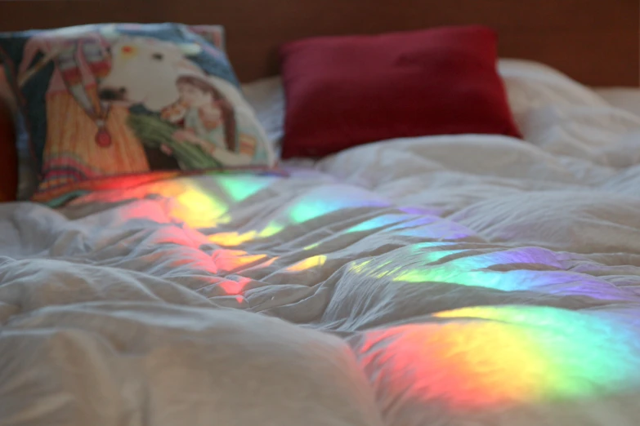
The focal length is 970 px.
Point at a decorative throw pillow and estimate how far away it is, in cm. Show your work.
Location: (391, 88)
Endpoints: (287, 98), (499, 78)
Size in pixels = sqrt((499 - 287)**2 + (98 - 78)**2) = 213 px
Actual size ~ 42.0 cm
Distance from the camera = focal length * actual size / size in pixels = 970 * 42.0 / 213 = 191.3 cm
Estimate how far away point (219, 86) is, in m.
1.754
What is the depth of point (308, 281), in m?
1.268
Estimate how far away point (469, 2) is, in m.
2.202
